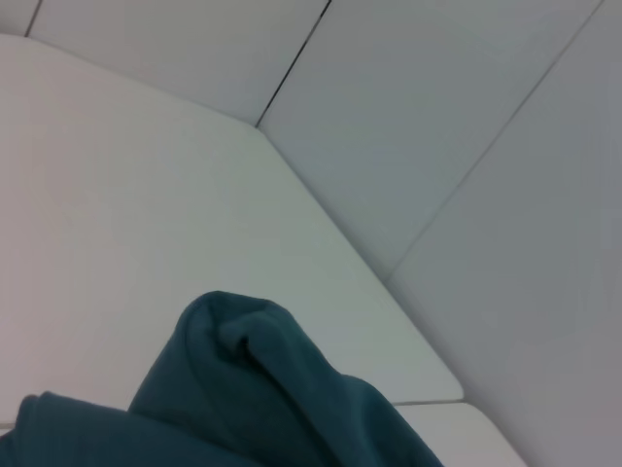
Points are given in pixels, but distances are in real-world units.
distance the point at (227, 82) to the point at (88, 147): 0.37 meters.
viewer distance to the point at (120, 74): 0.86 meters.
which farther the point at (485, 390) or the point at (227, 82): The point at (227, 82).
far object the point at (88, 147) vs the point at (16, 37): The point at (16, 37).
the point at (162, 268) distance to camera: 0.53 meters.
